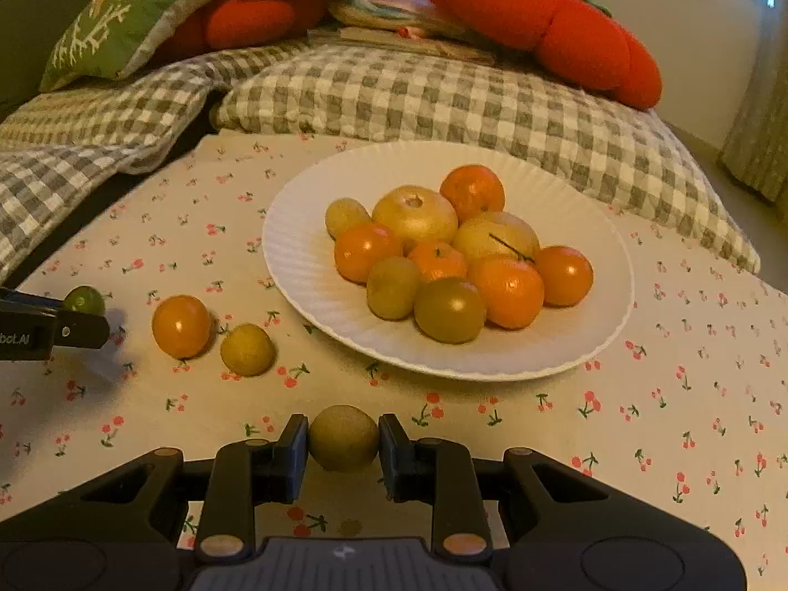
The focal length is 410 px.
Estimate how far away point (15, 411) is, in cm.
18.8
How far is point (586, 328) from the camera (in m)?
0.170
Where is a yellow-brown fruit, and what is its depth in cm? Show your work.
Location: (344, 437)
Endpoints: (344, 404), (344, 472)
Size in the image = 472 − 404 = 68 px
Real size ≈ 2.3 cm
Depth = focal length × real size / size in the image = 410 × 2.3 / 68 = 13.9 cm
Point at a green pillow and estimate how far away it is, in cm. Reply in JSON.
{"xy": [135, 14], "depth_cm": 34.4}
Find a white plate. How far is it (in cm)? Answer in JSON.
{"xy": [600, 308], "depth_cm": 17.8}
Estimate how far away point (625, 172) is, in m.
0.288
